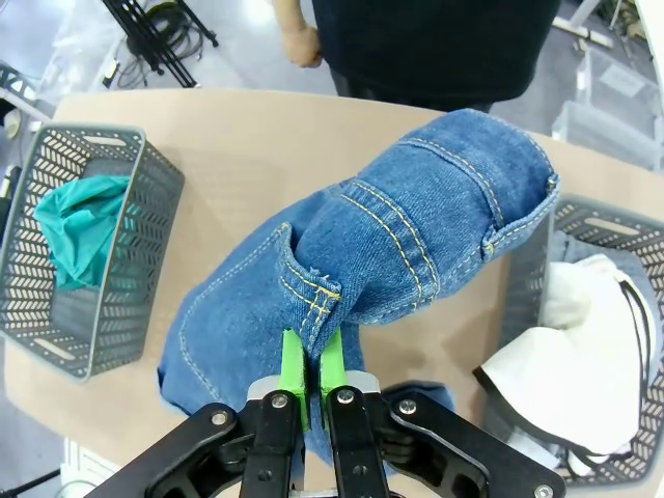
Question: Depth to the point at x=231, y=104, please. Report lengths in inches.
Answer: Around 19.7 in.

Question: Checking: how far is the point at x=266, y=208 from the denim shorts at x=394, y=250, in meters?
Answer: roughly 0.354 m

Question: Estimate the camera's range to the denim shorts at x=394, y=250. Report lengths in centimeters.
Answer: That's 14.5 cm.

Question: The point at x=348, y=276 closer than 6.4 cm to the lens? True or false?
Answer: false

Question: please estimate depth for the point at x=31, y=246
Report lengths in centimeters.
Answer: Close to 43.0 cm.

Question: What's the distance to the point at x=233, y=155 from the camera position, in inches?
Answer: Its depth is about 19.3 in.

